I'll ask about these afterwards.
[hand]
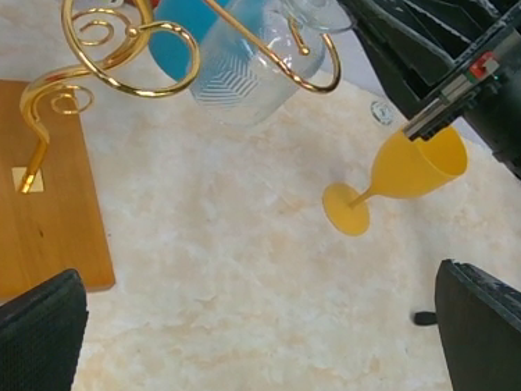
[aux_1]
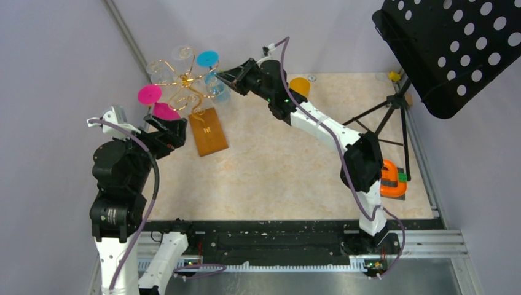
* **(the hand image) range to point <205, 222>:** 25 in
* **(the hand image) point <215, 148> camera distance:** 28 in
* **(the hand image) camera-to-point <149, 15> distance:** 15 in
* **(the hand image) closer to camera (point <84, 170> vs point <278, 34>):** Point <278, 34>
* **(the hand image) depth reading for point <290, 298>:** 26 in
